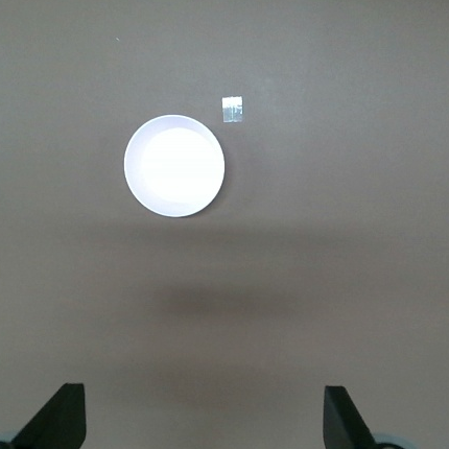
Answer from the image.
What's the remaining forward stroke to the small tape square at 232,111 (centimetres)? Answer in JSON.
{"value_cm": 35.8}
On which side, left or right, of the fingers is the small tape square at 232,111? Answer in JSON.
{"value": "right"}
